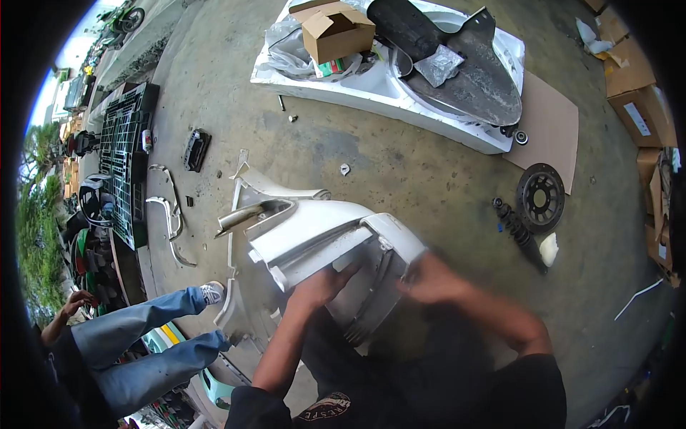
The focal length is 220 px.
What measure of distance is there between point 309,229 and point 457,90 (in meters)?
0.485

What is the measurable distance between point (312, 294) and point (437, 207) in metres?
0.426

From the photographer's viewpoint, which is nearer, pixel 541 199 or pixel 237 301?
pixel 541 199

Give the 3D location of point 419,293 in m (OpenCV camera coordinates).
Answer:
(0.103, 0.108, 0.313)

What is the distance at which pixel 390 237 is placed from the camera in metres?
0.179

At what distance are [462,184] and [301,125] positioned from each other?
0.510 metres

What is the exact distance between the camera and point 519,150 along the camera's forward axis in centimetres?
47.0

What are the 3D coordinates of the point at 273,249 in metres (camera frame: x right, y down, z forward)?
(-0.053, 0.018, 0.140)

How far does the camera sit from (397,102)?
0.424 meters

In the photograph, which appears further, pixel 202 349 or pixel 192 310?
pixel 192 310

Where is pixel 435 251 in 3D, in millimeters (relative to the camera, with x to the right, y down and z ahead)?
(248, 85, 614)

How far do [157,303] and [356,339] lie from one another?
789 millimetres

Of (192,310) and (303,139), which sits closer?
(303,139)

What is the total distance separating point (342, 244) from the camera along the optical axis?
0.564 ft

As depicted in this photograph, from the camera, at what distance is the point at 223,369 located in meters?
1.059

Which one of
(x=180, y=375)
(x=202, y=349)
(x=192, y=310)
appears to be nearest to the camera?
(x=180, y=375)

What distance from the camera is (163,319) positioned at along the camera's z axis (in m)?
0.559

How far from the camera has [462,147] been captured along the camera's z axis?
0.533m

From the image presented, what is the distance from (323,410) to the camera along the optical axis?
228 mm

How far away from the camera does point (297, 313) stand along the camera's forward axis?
32.9cm

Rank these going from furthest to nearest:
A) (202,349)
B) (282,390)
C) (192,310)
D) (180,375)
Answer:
1. (192,310)
2. (202,349)
3. (180,375)
4. (282,390)

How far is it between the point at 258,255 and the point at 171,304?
2.876ft

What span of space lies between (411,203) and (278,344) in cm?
48.2
